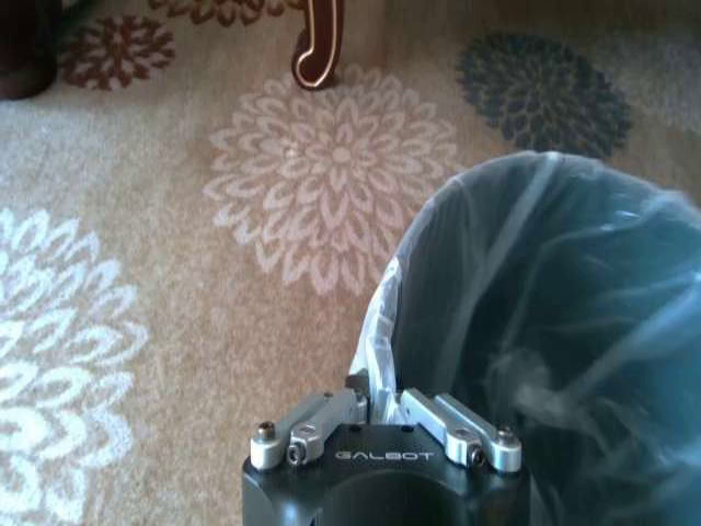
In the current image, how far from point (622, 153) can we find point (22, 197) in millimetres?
1033

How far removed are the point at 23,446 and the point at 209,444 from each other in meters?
0.189

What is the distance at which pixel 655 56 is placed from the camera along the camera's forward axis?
868 millimetres

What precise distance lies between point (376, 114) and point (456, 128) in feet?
0.510

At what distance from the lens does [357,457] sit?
122 mm

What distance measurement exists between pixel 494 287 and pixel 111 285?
18.83 inches

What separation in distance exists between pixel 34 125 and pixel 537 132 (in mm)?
907

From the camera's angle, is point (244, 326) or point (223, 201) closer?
point (244, 326)

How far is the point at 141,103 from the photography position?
649 mm

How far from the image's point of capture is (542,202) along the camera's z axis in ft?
0.737

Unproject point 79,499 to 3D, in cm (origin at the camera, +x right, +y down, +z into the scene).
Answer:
(-27.6, 17.8, 35.5)

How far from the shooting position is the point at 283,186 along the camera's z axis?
58.1cm

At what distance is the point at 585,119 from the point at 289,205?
24.45 inches

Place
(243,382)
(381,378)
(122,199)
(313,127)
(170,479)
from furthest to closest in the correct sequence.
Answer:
(313,127) > (122,199) > (243,382) > (170,479) > (381,378)

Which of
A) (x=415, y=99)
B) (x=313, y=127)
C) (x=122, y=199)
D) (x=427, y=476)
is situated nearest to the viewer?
(x=427, y=476)

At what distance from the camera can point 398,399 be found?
0.498 ft

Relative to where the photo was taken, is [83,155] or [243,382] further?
[83,155]

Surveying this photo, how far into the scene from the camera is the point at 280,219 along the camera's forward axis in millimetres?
549

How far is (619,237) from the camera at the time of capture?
0.225 meters

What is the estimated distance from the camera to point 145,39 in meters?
0.743

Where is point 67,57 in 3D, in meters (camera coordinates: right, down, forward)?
(-0.560, -0.300, 0.693)

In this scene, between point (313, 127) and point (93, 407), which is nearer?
point (93, 407)

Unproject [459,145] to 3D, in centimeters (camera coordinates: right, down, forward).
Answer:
(19.6, -16.6, 66.5)
